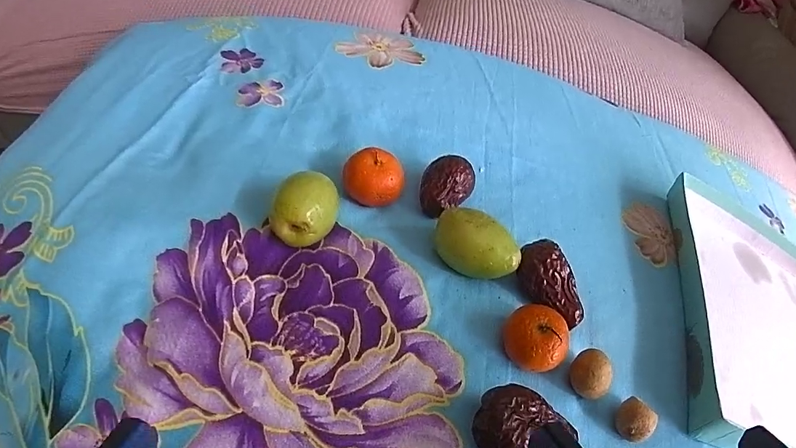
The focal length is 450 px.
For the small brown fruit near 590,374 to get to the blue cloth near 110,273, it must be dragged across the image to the left.
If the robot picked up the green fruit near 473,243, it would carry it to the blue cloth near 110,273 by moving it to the left in the frame.
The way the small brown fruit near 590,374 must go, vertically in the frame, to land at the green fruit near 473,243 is up.
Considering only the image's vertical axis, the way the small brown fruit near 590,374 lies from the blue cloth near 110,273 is down.
